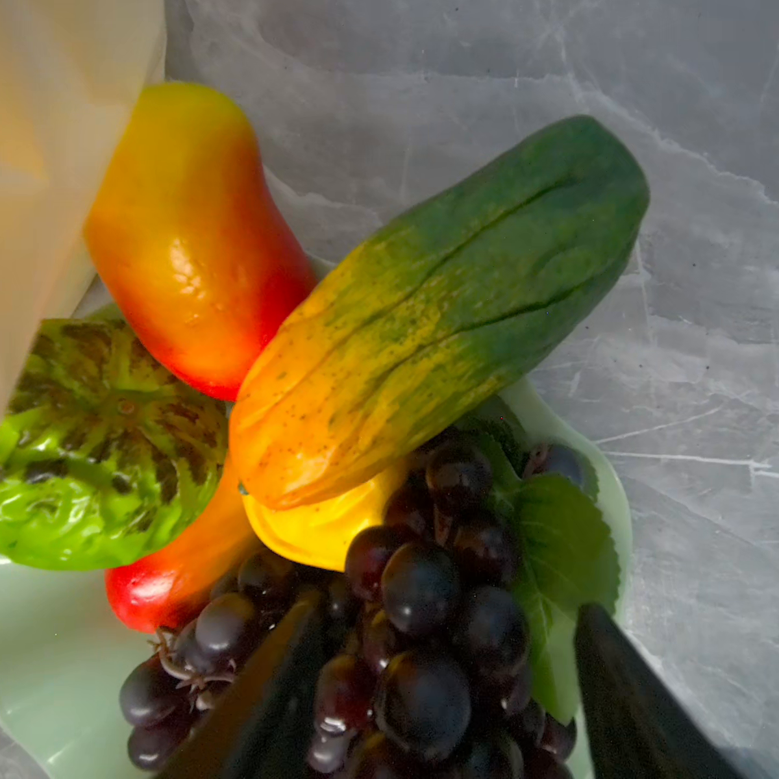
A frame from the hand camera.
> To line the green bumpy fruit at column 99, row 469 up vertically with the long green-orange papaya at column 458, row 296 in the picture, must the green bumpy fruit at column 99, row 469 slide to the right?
yes
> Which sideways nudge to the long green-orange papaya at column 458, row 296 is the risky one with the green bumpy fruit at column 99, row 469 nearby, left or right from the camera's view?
left
